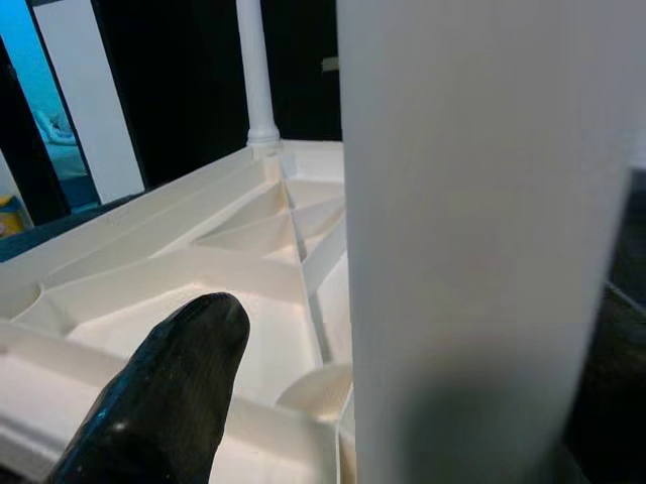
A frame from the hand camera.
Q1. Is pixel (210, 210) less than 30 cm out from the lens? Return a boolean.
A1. False

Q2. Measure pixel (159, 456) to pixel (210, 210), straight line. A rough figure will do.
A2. Around 35 cm

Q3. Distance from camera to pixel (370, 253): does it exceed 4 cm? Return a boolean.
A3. True

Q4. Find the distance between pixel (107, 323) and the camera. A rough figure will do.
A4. Around 24 cm

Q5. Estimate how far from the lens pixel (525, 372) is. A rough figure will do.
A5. Around 6 cm

